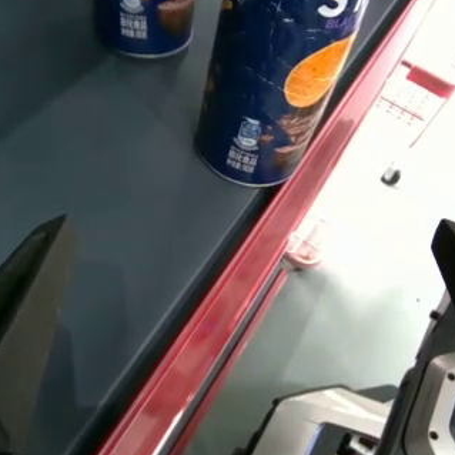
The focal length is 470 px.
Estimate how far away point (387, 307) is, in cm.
134.7
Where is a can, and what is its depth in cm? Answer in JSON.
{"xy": [287, 30], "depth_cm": 19.2}
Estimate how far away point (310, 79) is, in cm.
21.1
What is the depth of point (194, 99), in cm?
30.0
